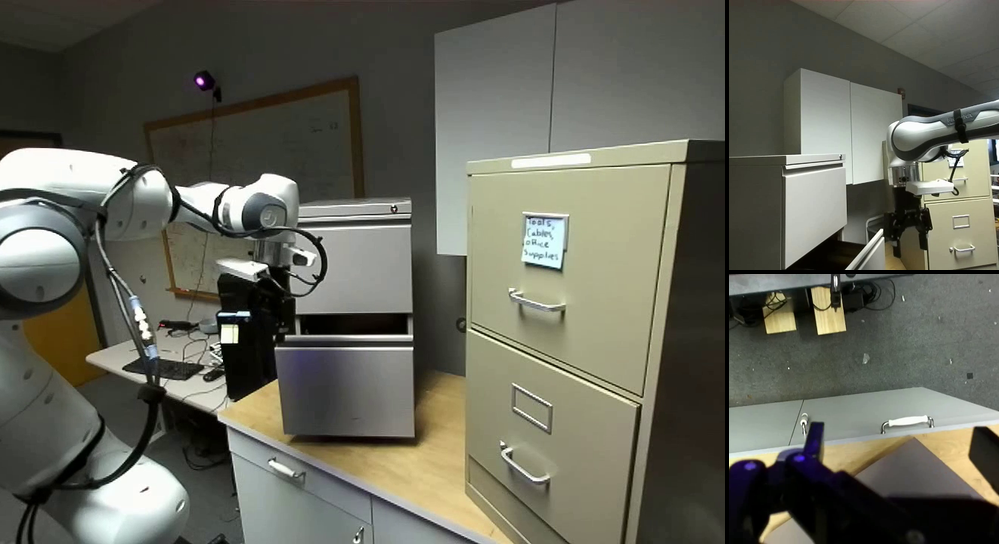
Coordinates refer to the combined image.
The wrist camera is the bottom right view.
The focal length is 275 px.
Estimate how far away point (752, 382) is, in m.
1.587
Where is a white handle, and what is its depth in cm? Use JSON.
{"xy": [908, 421], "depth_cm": 68.0}
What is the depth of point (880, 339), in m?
1.574
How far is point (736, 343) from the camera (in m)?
1.547
